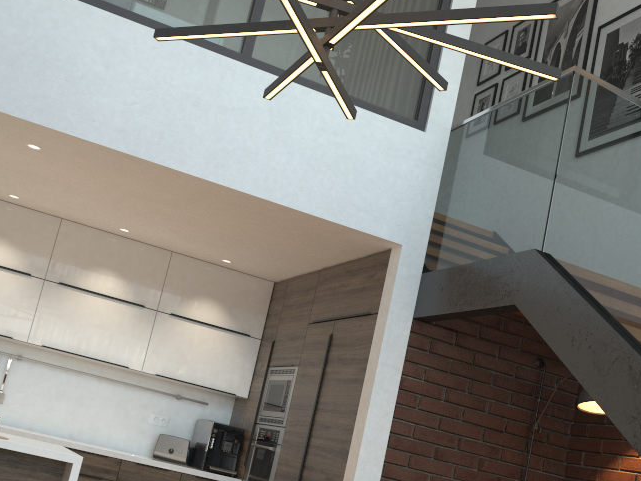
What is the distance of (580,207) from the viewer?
13.4 feet

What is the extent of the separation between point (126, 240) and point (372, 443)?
2.70 m

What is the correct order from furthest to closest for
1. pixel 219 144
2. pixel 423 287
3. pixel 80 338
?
pixel 80 338 → pixel 423 287 → pixel 219 144

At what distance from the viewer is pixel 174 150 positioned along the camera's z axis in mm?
4690

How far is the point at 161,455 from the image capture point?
6620 mm

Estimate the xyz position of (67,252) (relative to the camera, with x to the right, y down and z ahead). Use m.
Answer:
(-1.86, 0.09, 6.42)

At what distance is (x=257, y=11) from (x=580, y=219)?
216 cm

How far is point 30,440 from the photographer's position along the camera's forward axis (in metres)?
4.72

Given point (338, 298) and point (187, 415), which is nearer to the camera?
point (338, 298)

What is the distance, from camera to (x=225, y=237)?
593cm

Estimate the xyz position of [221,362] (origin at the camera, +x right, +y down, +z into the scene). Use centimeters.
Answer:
(-76, 94, 677)

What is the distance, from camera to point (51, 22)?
4529 mm

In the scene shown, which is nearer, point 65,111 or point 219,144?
point 65,111

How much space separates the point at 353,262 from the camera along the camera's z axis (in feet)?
18.8

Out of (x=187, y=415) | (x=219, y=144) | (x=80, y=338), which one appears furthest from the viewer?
(x=187, y=415)

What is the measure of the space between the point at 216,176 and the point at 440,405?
72.0 inches

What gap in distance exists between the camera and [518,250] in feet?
14.5

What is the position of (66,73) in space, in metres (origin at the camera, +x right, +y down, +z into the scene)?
(-1.30, -0.85, 4.52)

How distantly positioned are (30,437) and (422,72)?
4.40 meters

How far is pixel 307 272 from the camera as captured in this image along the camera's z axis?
21.1 feet

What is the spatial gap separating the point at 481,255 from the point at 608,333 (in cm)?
121

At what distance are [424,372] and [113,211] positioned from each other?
7.67ft

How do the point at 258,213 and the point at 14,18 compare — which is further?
the point at 258,213
